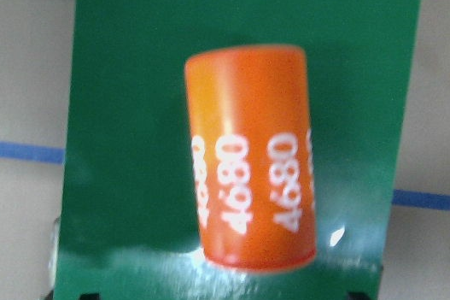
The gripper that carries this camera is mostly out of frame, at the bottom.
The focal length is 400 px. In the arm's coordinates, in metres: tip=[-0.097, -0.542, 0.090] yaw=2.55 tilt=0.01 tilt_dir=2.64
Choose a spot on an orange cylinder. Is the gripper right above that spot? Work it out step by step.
Orange cylinder: at (247, 91)
Spot straight below the gripper: (220, 279)
Error right in the image ≈ 0.007 m
Error up in the image ≈ 0.083 m
Image right, in the arm's axes = (cos(yaw), sin(yaw)) = (cos(2.55), sin(2.55)) = (-0.830, 0.558)
Image up, in the arm's axes = (-sin(yaw), cos(yaw)) = (-0.558, -0.830)
Move = error right × image right + error up × image up = 0.007 × (-0.830, 0.558) + 0.083 × (-0.558, -0.830) = (-0.052, -0.065) m
Target = tip + move = (-0.097, -0.542) + (-0.052, -0.065) = (-0.149, -0.607) m
Length of the move = √((-0.052)² + (-0.065)²) = 0.083 m
Lined up (within 0.02 m)? 0.083 ≥ 0.02, so no
